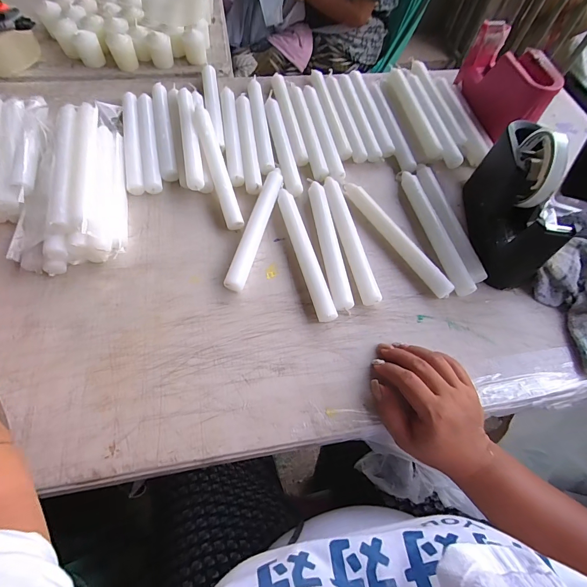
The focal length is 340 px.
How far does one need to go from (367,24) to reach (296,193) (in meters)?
0.85

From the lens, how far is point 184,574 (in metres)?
0.38

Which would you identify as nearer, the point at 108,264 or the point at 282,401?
the point at 282,401

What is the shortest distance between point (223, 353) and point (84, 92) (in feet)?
1.63

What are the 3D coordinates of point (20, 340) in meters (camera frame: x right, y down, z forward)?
(-0.282, 0.049, 0.352)

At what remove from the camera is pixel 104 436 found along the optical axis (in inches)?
12.39

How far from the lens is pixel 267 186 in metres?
0.46

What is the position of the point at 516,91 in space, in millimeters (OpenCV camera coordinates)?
(320, -290, 491)

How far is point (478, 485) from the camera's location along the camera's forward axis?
321mm

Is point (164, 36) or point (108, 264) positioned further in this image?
point (164, 36)

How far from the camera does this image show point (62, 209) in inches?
14.26

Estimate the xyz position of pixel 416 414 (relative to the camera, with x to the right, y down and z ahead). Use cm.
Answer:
(11.4, 11.2, 31.7)

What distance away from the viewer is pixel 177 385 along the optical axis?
34.0 centimetres

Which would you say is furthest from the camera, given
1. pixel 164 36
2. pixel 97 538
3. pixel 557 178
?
pixel 97 538

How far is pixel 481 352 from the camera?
38.3 cm

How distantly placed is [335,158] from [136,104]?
310 millimetres

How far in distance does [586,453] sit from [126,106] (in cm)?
79.8

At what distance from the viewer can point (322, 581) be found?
0.21m

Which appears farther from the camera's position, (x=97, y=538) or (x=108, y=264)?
(x=97, y=538)

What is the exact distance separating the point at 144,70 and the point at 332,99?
331 mm

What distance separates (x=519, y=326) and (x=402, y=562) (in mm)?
291

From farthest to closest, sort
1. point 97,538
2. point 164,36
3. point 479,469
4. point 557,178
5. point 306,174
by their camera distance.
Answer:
point 97,538
point 164,36
point 306,174
point 557,178
point 479,469

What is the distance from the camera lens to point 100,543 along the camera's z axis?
658 millimetres
